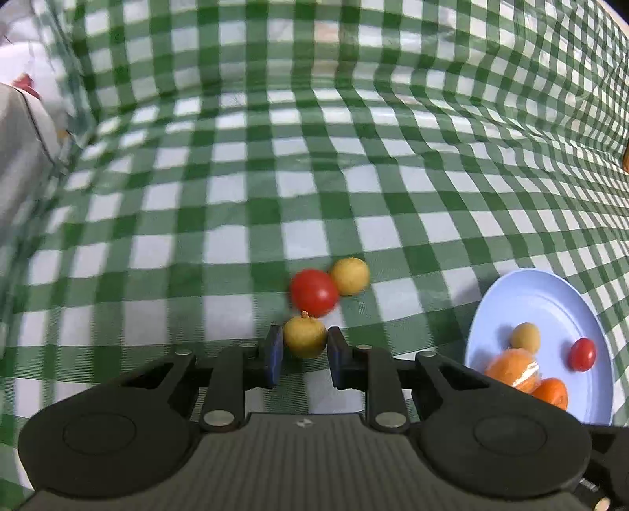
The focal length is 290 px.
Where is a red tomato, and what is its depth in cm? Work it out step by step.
Position in the image: (313, 290)
Edges: (302, 270), (324, 315)
Span in pixels = √((324 - 302)² + (315 - 270)²) = 50 px
Actual span ≈ 3.3 cm
Distance from the camera = focal length × actual span / span in pixels = 290 × 3.3 / 50 = 19.1 cm
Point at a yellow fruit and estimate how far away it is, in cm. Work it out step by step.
Position in the image: (350, 274)
Edges: (342, 259), (359, 292)
Span in pixels = √((359 - 342)² + (292 - 259)²) = 37 px
Actual span ≈ 2.7 cm
Distance from the camera = focal length × actual span / span in pixels = 290 × 2.7 / 37 = 21.2 cm
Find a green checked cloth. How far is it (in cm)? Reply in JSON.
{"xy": [448, 144], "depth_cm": 32.2}
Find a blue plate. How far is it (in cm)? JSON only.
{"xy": [534, 295], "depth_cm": 20.8}
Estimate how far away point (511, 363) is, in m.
0.153
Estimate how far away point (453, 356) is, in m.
0.189
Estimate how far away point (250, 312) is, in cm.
19.7
